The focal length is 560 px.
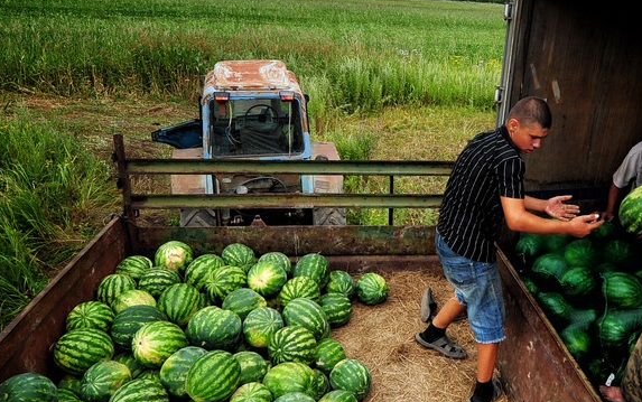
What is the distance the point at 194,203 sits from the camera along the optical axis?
5142 millimetres

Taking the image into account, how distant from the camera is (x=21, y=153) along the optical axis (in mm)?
7559

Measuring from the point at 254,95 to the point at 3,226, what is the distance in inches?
102

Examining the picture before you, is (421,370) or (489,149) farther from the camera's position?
(421,370)

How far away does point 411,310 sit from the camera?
4800mm

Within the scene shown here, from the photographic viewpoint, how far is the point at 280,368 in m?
3.60

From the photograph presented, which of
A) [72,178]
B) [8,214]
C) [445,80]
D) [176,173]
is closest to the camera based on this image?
[176,173]

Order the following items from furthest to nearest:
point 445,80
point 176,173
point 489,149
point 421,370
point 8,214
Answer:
1. point 445,80
2. point 8,214
3. point 176,173
4. point 421,370
5. point 489,149

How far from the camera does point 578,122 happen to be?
4832mm

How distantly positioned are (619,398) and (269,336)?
7.74 ft

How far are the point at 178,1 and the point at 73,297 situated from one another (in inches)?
1272

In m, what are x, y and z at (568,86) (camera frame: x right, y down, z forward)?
(2.17, -1.00, 4.62)

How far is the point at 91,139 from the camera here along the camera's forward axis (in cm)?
1047

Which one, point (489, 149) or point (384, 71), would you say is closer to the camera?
point (489, 149)

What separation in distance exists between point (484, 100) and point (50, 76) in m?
9.56

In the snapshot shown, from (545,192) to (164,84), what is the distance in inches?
438

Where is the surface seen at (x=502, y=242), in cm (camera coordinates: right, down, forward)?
(162, 37, 476)

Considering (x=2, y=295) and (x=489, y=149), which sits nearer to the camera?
(x=489, y=149)

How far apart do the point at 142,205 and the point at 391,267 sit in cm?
220

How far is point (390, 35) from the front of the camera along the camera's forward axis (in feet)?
71.6

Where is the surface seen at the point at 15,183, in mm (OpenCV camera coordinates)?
(-3118, -179, 6714)

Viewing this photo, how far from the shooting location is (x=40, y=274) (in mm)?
5516

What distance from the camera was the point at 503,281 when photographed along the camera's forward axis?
13.1ft
